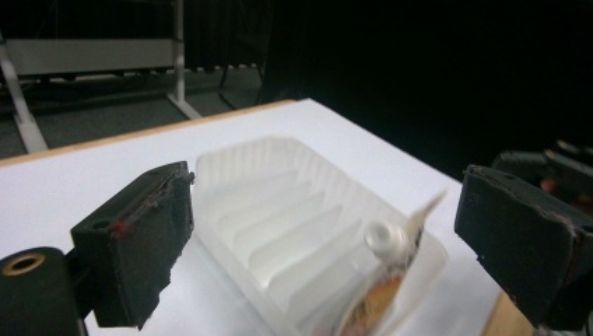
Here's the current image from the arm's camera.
Depth of the point at (340,88) from the viewer?
Answer: 153.3 centimetres.
Which sits closer to the camera, the point at (235,179) or the point at (248,107), in this frame?
Answer: The point at (235,179).
Depth reading at the point at (409,31)?
Answer: 118.6 centimetres.
Need depth of the point at (55,90) from the camera.
Answer: 178.6 centimetres.
From this vantage point, how far off is the point at (183,301)?
Answer: 28.1 centimetres.
In this picture, how far from the camera is the point at (481,291)?
Answer: 36.1 centimetres.
How far would I have to move to get from the point at (55,90) to the point at (340,88) in a straight line?
Answer: 167.4 centimetres.
